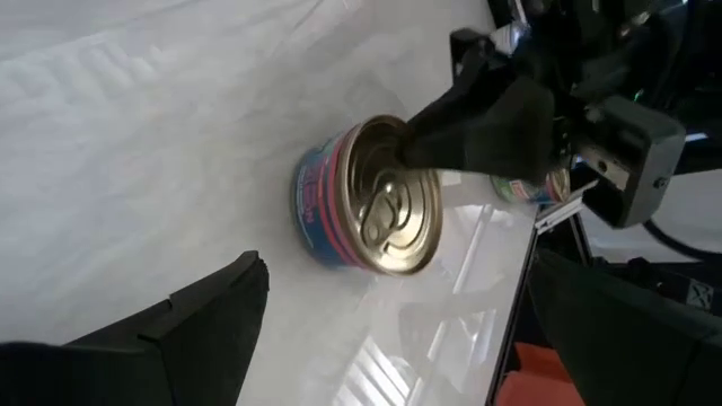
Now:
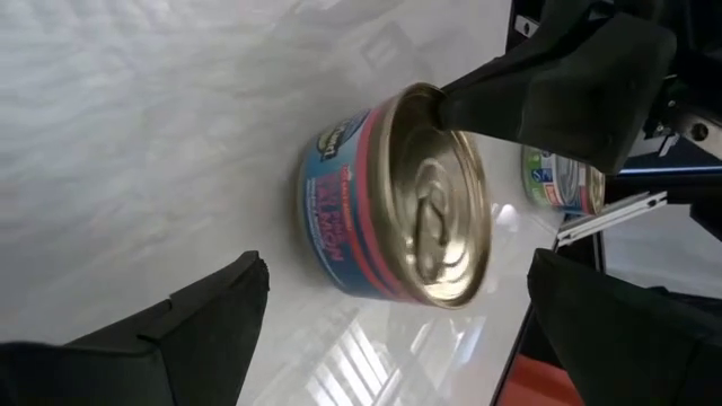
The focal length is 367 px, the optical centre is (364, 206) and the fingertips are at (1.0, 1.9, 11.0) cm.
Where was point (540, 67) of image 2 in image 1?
[471, 117]
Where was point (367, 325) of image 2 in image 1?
[381, 340]
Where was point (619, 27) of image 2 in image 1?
[518, 88]
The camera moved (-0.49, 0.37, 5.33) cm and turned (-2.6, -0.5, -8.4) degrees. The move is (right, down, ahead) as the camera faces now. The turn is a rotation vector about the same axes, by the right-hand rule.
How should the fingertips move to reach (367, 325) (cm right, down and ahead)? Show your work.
Same point in image 1: (381, 340)
Lens distortion: small
Corrected for the turn = (381, 340) rotated by (2.6, 0.5, 8.4) degrees = (366, 323)
Shift in y = 323 - 325 = -2 px, too small to triangulate
Depth by eye ~ 18.6 cm
Right of the camera = (x - centre x) * depth / focal length = (367 - 364) * 18.6 / 367 = 0.2 cm
Down from the camera = (y - centre y) * depth / focal length = (325 - 206) * 18.6 / 367 = 6.0 cm
From the fingertips = (right, down, depth) - fingertips = (0.2, 6.0, 18.6) - (1.0, 1.9, 11.0) = (-0.8, 4.1, 7.6) cm
Between the fingers? no
